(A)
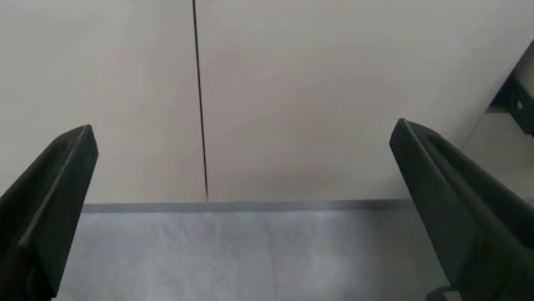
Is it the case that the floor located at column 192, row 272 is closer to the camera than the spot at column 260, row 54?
No
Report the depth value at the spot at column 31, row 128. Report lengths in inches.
20.3 inches from the camera.
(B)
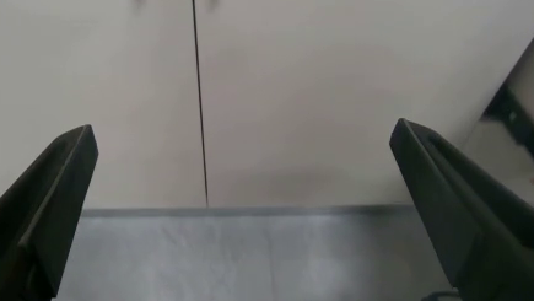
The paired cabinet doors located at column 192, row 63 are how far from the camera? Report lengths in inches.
I'd say 18.3 inches.
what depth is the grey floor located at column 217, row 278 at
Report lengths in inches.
That's 28.8 inches.
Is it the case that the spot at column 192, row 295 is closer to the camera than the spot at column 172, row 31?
No
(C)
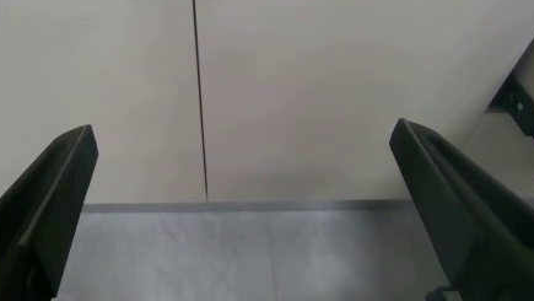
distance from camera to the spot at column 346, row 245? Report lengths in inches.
Depth: 30.9 inches.
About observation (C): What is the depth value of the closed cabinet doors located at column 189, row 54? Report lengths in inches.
Roughly 17.9 inches.
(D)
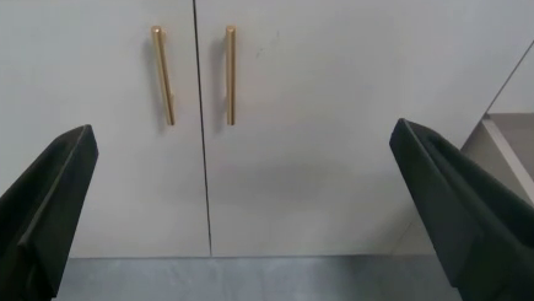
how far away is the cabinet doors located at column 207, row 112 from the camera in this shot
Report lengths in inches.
20.6 inches.
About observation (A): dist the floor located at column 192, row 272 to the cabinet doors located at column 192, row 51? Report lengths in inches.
Just about 16.9 inches.
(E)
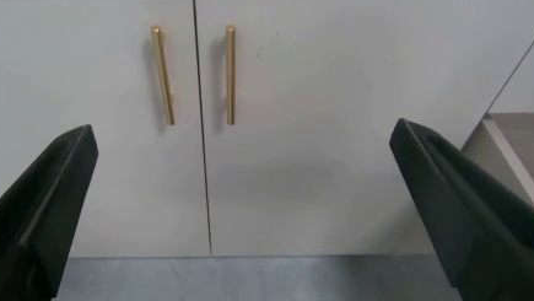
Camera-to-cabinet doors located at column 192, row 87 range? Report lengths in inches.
It's roughly 19.2 inches from the lens.
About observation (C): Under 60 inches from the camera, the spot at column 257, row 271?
Yes
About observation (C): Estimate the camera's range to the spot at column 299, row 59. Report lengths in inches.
About 18.9 inches.
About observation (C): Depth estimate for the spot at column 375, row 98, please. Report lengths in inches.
The camera is 21.3 inches from the spot at column 375, row 98.
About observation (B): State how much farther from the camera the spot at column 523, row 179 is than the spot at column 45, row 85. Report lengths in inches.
Something like 10.0 inches.
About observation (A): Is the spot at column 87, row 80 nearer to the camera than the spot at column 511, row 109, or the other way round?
I'd say the spot at column 87, row 80.
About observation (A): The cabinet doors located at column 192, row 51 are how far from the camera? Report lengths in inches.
17.8 inches or so.
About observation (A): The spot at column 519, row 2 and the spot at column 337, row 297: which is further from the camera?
I think the spot at column 337, row 297.
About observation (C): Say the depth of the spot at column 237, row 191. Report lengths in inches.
It's roughly 26.5 inches from the lens.
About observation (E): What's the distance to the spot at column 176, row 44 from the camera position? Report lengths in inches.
Roughly 17.3 inches from the viewpoint.
